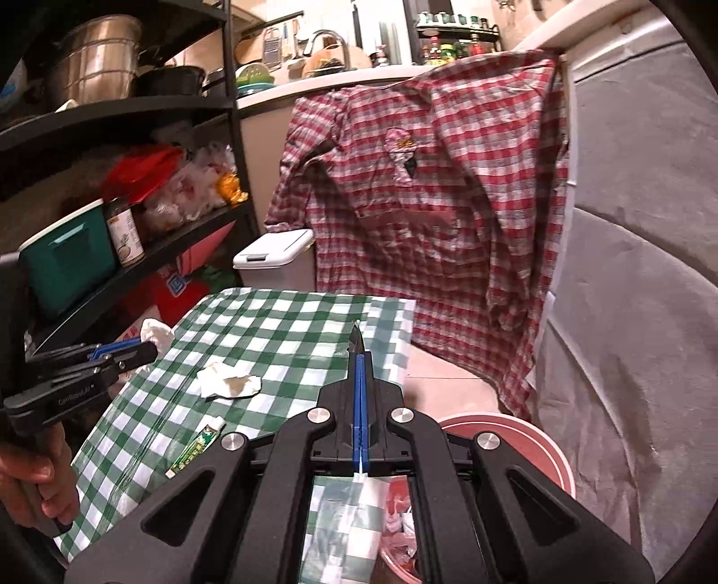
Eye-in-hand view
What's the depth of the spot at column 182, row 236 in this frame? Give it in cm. about 57.7cm
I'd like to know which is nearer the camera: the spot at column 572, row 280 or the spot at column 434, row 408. the spot at column 572, row 280
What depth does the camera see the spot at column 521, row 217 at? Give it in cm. about 38.2cm
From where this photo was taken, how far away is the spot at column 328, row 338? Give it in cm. about 44.3cm
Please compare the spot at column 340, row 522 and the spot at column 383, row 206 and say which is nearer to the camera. the spot at column 340, row 522
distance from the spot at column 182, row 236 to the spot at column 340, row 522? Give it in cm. about 67.4cm
